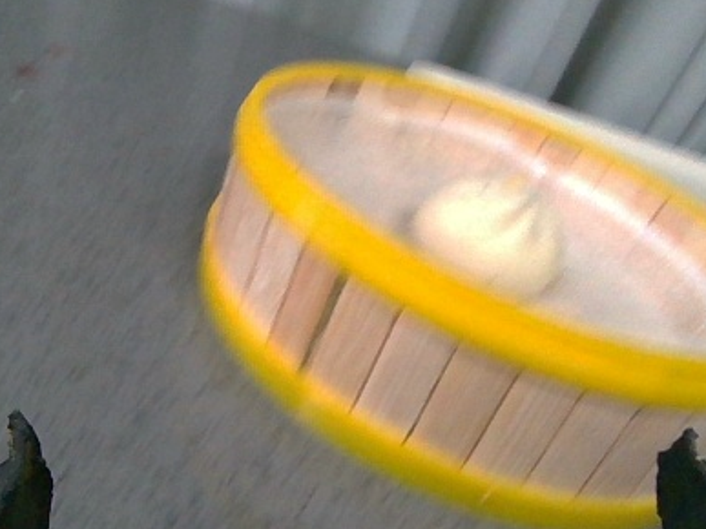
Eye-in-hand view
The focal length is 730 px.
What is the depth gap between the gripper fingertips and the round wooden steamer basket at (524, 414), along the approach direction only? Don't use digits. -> eight centimetres
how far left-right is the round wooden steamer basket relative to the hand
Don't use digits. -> right: six centimetres
